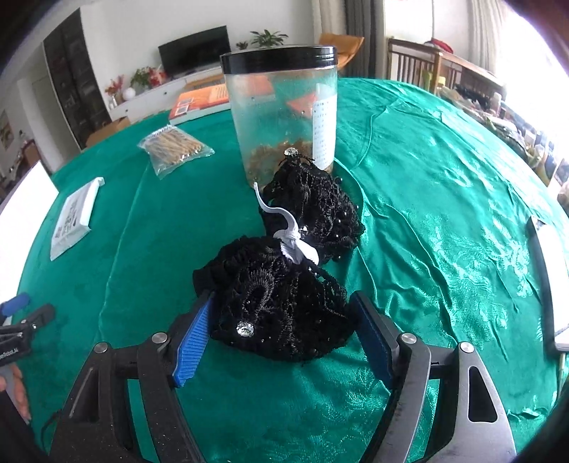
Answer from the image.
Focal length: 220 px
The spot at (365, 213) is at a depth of 152 mm.
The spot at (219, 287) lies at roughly 110 mm from the camera.
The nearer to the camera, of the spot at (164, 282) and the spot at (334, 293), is the spot at (334, 293).
